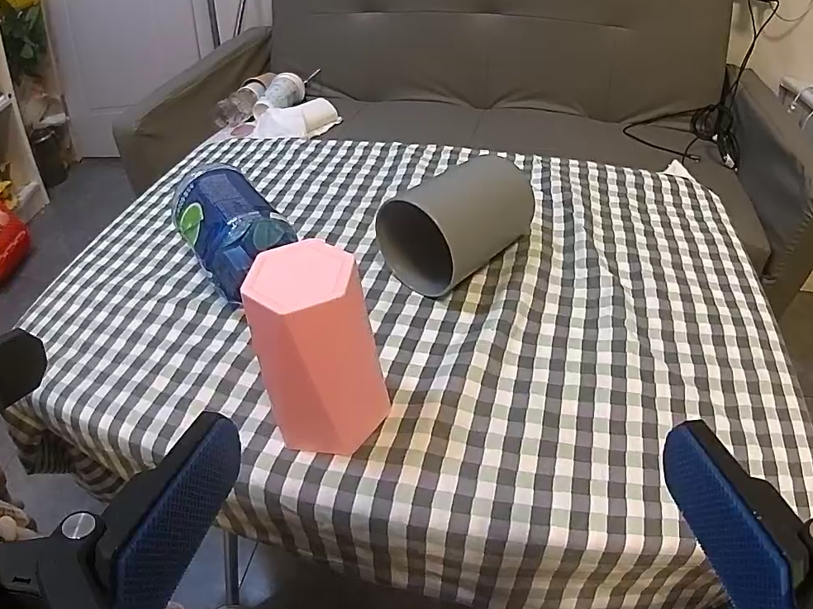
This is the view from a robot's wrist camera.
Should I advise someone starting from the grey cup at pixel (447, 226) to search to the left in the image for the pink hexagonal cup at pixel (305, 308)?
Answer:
yes
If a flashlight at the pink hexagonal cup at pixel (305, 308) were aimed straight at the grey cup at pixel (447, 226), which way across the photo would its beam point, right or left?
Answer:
right
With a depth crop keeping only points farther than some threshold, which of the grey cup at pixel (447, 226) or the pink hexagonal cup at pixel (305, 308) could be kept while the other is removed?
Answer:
the grey cup
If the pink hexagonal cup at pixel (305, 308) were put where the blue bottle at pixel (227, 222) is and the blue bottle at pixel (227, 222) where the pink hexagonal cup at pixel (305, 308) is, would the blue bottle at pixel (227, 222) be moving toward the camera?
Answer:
yes
